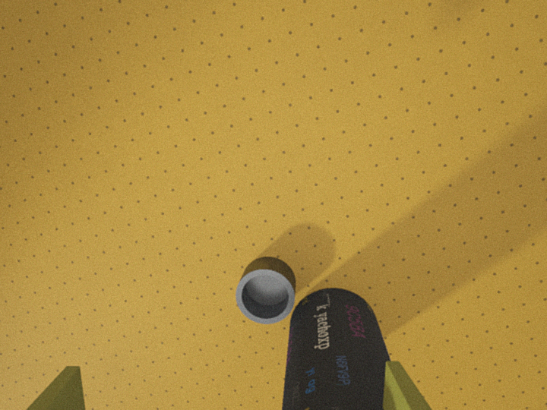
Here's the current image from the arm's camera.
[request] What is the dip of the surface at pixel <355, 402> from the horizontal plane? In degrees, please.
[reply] 90
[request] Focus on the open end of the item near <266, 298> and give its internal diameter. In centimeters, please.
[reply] 2.7
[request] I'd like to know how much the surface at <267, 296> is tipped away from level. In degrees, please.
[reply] 0
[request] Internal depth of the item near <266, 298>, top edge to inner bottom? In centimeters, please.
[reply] 1.6
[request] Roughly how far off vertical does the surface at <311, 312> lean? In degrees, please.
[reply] 0
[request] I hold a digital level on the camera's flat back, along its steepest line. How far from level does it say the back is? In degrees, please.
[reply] 14
